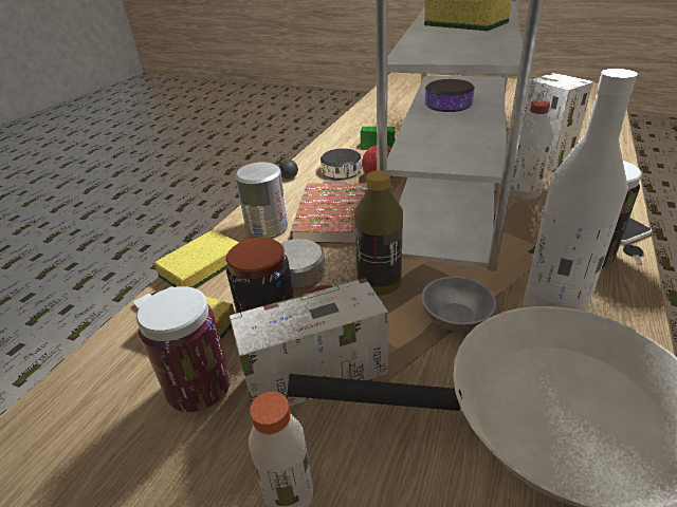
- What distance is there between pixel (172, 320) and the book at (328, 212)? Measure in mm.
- Around 402 millimeters.
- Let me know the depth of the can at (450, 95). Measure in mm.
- Around 798 millimeters.
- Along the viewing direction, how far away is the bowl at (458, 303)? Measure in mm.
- Around 630 millimeters.
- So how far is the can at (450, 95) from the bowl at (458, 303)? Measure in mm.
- Around 376 millimeters.
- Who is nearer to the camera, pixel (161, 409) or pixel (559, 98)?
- Pixel (161, 409).
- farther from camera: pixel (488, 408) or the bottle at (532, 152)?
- The bottle at (532, 152).
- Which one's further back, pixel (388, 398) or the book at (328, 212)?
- The book at (328, 212).
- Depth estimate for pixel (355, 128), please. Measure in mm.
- Around 1191 millimeters.
